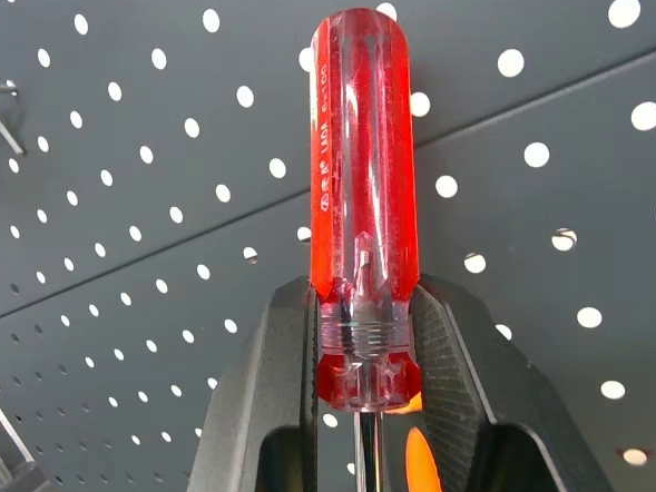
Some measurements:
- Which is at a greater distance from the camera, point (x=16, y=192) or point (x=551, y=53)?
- point (x=16, y=192)
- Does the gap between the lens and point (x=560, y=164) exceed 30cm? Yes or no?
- no
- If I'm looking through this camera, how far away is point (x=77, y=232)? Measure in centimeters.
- 18.8cm
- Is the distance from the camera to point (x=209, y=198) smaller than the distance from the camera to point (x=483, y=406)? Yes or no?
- no
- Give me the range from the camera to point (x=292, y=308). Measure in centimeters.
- 8.0cm
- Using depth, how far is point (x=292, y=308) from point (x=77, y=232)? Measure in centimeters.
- 15.0cm
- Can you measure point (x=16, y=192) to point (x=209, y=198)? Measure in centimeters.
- 10.2cm
